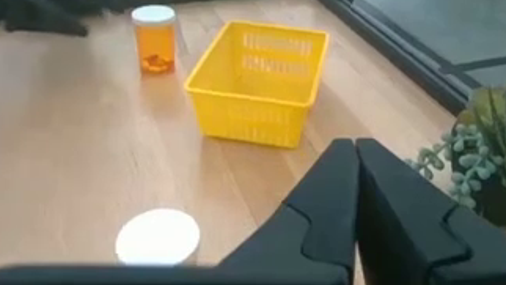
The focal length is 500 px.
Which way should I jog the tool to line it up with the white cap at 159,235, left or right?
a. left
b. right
a
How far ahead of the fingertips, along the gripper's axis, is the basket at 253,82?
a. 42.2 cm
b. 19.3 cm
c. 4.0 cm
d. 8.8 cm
a
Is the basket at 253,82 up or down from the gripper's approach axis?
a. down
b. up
a
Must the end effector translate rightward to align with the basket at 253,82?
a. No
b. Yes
a
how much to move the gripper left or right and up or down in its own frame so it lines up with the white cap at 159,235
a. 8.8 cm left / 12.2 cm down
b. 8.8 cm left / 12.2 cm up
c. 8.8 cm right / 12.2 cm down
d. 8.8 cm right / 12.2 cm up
a
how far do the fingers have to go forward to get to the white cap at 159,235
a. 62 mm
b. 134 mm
b
